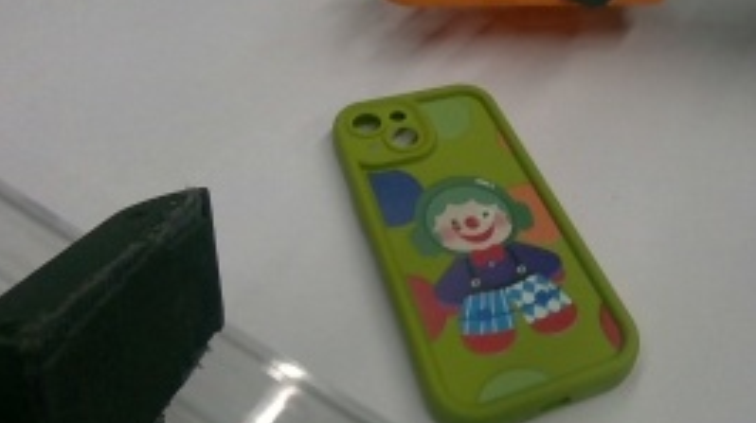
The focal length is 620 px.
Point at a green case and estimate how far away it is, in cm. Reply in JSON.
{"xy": [510, 313], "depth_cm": 21.3}
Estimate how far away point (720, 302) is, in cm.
23.9
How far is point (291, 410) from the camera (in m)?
0.195
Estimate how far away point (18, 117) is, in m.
0.271
